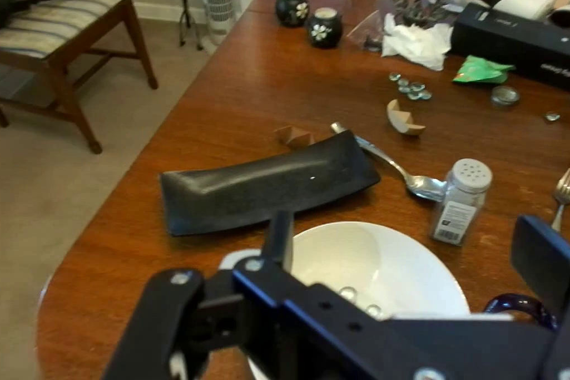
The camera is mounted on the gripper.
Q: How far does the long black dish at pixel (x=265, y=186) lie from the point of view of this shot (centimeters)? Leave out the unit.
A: 50.9
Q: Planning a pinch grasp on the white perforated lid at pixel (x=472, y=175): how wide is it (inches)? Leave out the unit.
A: 1.6
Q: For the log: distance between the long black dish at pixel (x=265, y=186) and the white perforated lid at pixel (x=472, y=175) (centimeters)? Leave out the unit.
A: 24.3
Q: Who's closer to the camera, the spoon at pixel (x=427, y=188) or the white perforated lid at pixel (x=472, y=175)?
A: white perforated lid
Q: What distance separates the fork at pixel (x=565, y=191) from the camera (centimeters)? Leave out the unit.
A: 54.8
